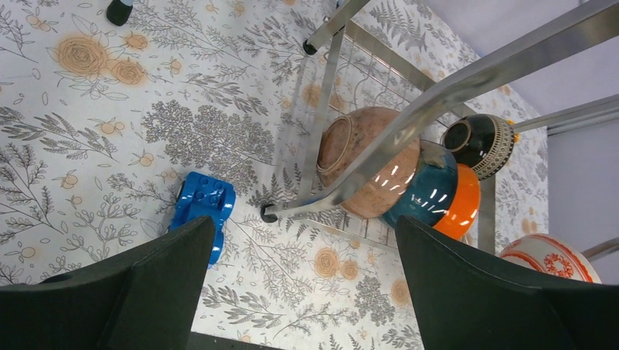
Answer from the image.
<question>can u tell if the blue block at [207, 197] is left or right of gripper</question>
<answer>left</answer>
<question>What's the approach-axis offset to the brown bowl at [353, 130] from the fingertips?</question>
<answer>158 millimeters</answer>
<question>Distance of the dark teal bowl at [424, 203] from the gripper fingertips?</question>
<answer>233 millimeters</answer>
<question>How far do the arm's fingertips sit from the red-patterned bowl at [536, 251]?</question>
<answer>299 millimeters</answer>
